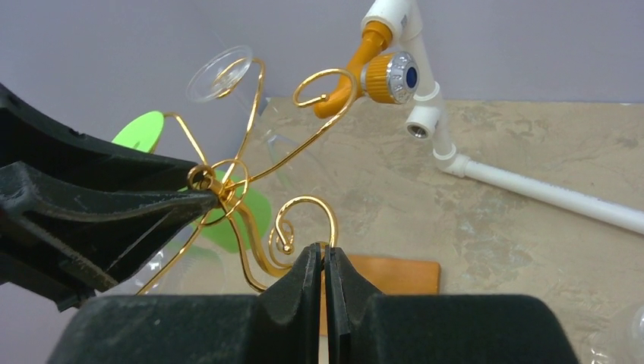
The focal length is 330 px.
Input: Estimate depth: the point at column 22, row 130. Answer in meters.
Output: 0.152
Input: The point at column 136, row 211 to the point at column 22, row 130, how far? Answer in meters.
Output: 0.061
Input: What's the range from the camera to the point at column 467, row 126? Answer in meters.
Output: 0.557
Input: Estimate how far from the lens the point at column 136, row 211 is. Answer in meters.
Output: 0.175
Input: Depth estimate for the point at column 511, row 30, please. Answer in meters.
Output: 0.450
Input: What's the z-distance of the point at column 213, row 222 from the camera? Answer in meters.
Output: 0.240
